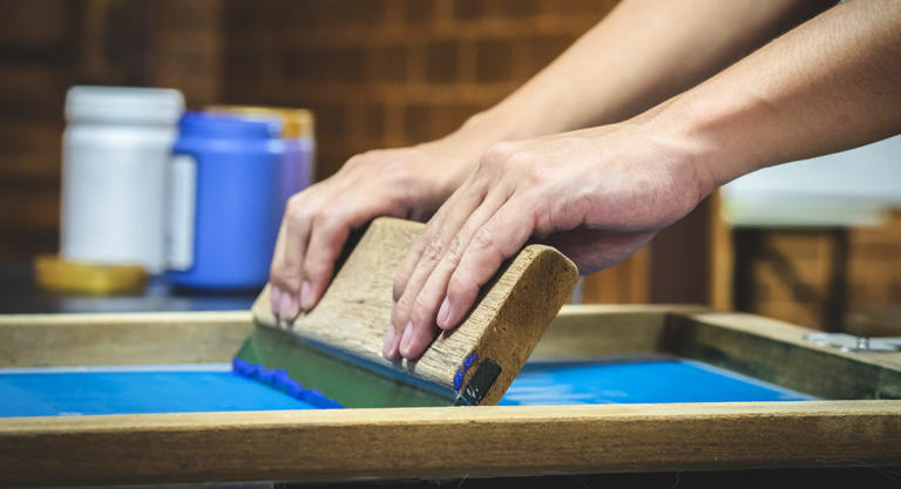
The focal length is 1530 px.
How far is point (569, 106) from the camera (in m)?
1.008
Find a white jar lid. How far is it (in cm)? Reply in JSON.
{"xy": [123, 104], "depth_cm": 131.3}
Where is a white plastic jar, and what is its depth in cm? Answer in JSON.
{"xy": [116, 174], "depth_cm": 131.0}
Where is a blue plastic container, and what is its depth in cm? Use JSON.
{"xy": [223, 202], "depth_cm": 123.7}
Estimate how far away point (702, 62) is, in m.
1.020
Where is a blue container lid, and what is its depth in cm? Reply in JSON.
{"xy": [228, 127], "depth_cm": 124.3}
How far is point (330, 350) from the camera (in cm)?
90.5
